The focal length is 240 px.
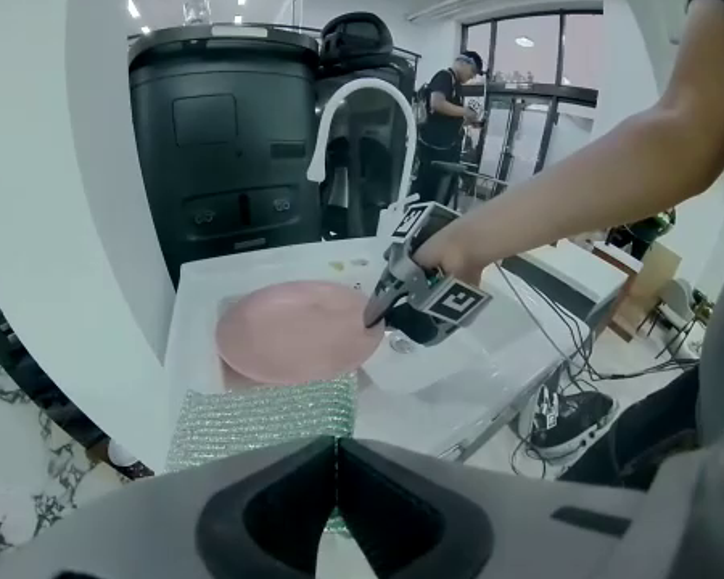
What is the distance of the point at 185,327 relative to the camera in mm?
303

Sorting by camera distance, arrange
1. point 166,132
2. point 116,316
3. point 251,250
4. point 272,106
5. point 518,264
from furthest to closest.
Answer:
point 518,264, point 251,250, point 272,106, point 166,132, point 116,316

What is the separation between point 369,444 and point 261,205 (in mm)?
717

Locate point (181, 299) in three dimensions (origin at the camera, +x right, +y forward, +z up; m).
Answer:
(-0.304, 0.346, -0.009)

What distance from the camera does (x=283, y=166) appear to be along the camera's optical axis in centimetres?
65.3

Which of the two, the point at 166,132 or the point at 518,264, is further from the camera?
the point at 518,264

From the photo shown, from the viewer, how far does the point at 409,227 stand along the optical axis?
12.34 inches

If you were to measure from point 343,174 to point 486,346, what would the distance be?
0.765 metres

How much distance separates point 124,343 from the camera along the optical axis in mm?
246

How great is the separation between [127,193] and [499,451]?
57.83 inches

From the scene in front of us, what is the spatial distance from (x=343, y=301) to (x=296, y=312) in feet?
0.276

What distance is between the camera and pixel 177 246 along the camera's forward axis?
566mm

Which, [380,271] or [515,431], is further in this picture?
[515,431]

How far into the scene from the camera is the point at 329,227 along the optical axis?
1022 mm

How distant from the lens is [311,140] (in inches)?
27.42

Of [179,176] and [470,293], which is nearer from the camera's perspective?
[470,293]

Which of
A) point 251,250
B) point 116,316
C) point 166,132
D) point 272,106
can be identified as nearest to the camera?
point 116,316

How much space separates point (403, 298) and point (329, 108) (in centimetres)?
30.9

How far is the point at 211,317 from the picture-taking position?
338 millimetres

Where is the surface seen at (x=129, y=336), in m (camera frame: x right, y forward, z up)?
(-0.325, 0.248, -0.056)

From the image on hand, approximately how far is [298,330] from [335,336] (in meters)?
0.061

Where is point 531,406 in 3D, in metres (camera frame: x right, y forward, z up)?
(0.793, 0.922, -0.503)

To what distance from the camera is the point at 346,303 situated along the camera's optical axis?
42.3cm
